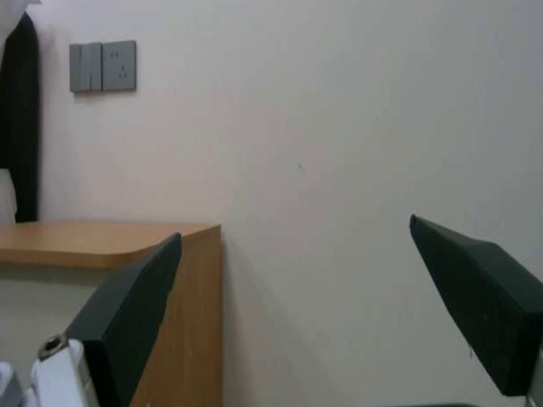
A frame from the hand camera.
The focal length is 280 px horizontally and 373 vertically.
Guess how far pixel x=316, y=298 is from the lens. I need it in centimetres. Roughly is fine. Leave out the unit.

67

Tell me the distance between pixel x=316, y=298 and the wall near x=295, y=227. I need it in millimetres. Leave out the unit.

137

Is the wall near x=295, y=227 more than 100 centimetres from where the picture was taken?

No

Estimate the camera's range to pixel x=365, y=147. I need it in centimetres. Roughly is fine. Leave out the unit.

64

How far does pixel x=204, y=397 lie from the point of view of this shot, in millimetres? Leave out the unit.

603

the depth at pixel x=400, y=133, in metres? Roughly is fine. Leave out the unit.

0.62

